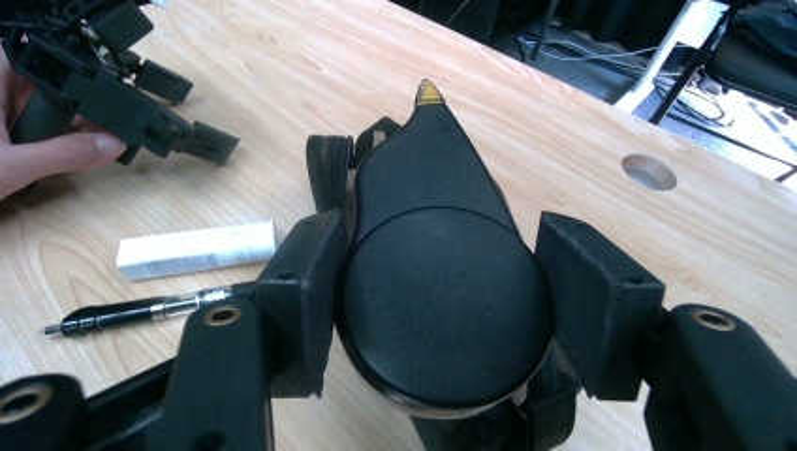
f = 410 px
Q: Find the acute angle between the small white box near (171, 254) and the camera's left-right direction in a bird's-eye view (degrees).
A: 12
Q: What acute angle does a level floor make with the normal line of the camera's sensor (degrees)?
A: 49
